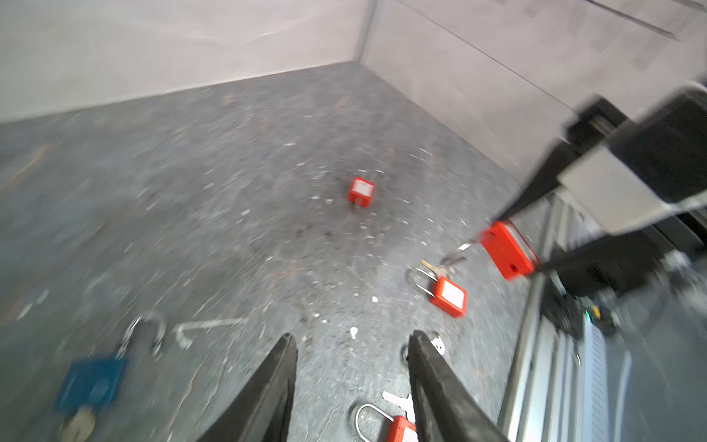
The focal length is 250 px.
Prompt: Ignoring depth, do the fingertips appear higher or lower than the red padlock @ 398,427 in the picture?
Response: higher

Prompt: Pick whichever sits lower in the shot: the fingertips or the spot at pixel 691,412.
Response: the spot at pixel 691,412

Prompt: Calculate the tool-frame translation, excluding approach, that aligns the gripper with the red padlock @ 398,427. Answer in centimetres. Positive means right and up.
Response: 4.8, -20.4

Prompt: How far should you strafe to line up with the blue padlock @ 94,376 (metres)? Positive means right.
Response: -0.217

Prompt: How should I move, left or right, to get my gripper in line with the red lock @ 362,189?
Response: right

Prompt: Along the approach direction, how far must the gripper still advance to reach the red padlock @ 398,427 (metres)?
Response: 0.068

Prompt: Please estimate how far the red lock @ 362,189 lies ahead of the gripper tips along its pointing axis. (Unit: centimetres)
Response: 34.0

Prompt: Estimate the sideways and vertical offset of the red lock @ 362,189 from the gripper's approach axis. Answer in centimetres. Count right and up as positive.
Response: 2.1, -7.7

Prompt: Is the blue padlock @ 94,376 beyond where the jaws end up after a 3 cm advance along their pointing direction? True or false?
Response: true

